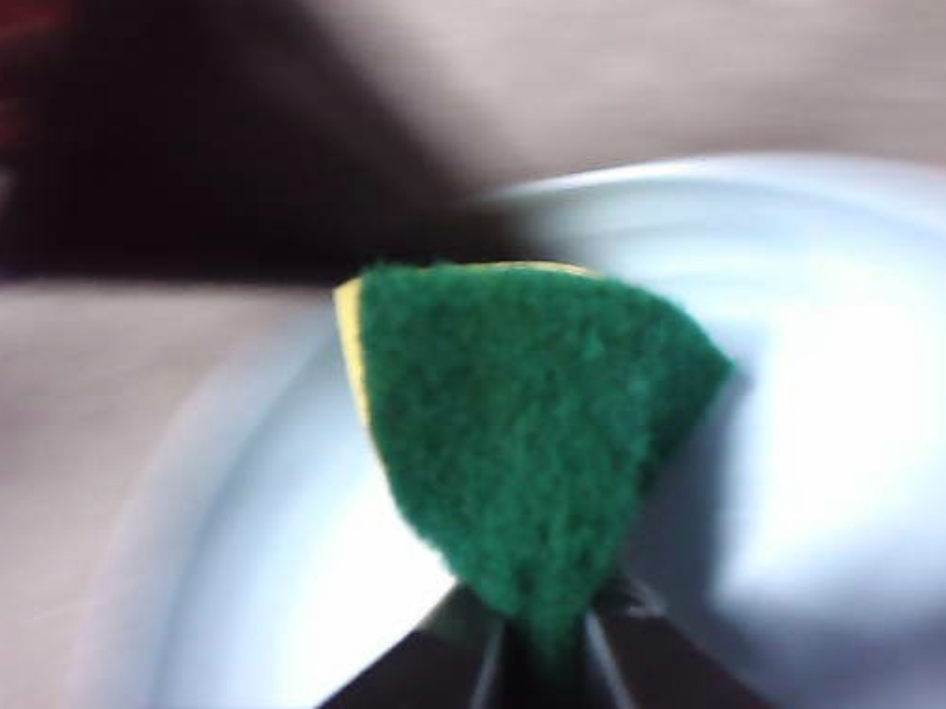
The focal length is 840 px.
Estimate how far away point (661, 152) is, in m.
0.33
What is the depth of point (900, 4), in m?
0.35
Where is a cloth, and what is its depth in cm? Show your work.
Pixel: (517, 426)
Edge pixels: (336, 315), (640, 497)
Apparent span = √((640 - 336)² + (497 - 315)²) = 354 px
Actual span ≈ 5.3 cm
Distance = focal length · actual span / apparent span = 840 · 5.3 / 354 = 12.6 cm
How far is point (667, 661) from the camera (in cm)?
9.1
